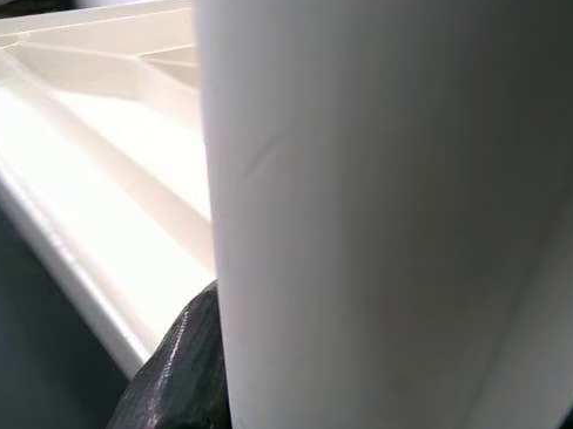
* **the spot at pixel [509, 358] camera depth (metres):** 0.057
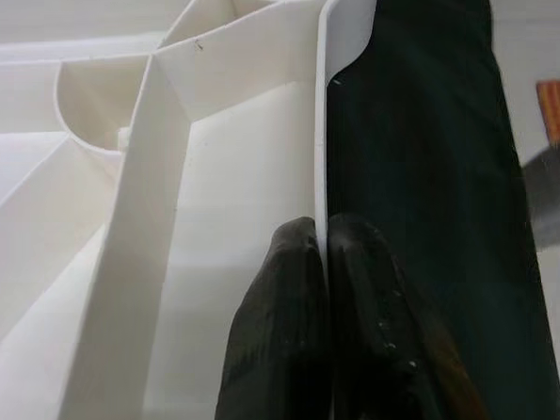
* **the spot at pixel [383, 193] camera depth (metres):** 0.137
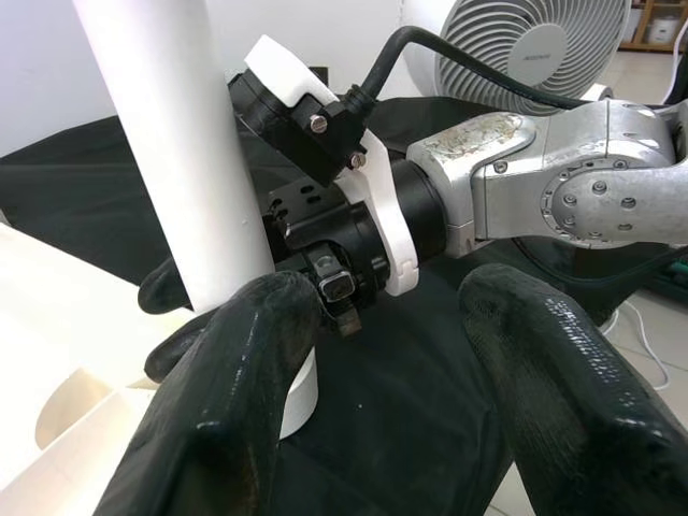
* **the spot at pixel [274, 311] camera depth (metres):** 0.079
